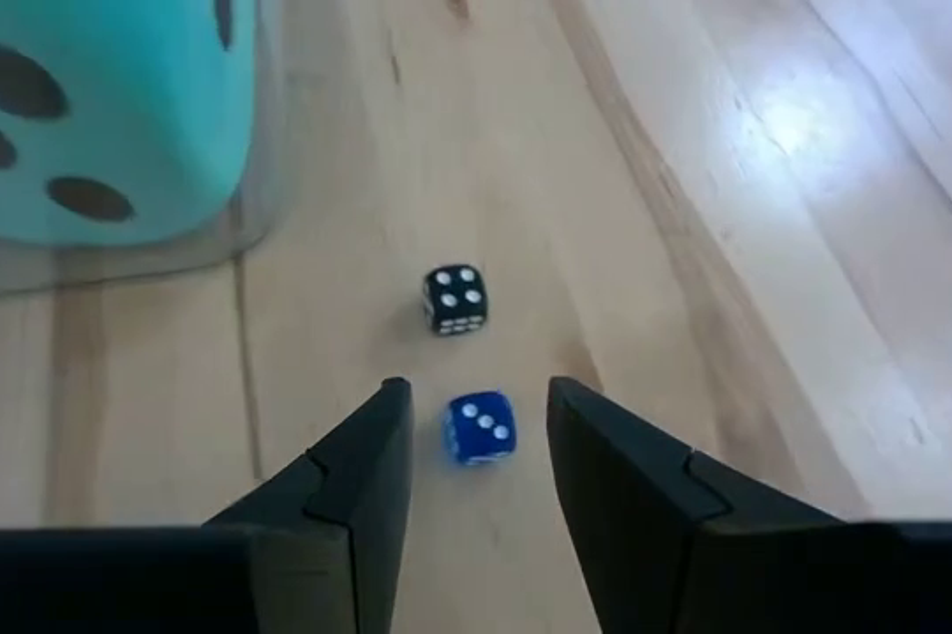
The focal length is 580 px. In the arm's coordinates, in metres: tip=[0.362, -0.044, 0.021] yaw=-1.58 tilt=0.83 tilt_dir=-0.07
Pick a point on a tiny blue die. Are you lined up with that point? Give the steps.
Tiny blue die: at (478, 432)
Where the gripper would land if lowered straight down: (477, 441)
Error right in the picture ≈ 0.001 m
Error up in the picture ≈ 0.002 m
Picture right, in the arm's axes = (cos(yaw), sin(yaw)) = (cos(-1.58), sin(-1.58)) = (-0.009, -1.000)
Picture up, in the arm's axes = (-sin(yaw), cos(yaw)) = (1.000, -0.009)
Move = error right · picture right + error up · picture up = 0.001 · (-0.009, -1.000) + 0.002 · (1.000, -0.009) = (0.002, -0.001) m
New position = tip + move = (0.362, -0.044) + (0.002, -0.001) = (0.364, -0.045) m
Length of the move = √(0.002² + (-0.001)²) = 0.002 m
Lined up (within 0.02 m)? 0.002 < 0.02, so yes
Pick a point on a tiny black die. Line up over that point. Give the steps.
Tiny black die: at (455, 298)
Where the gripper would land if lowered straight down: (477, 441)
Error right in the picture ≈ -0.004 m
Error up in the picture ≈ 0.034 m
Picture right, in the arm's axes = (cos(yaw), sin(yaw)) = (cos(-1.58), sin(-1.58)) = (-0.009, -1.000)
Picture up, in the arm's axes = (-sin(yaw), cos(yaw)) = (1.000, -0.009)
Move = error right · picture right + error up · picture up = -0.004 · (-0.009, -1.000) + 0.034 · (1.000, -0.009) = (0.034, 0.004) m
New position = tip + move = (0.362, -0.044) + (0.034, 0.004) = (0.396, -0.040) m
Length of the move = √(0.034² + 0.004²) = 0.034 m
Lined up to begin with (within 0.02 m)? 0.034 ≥ 0.02, so no
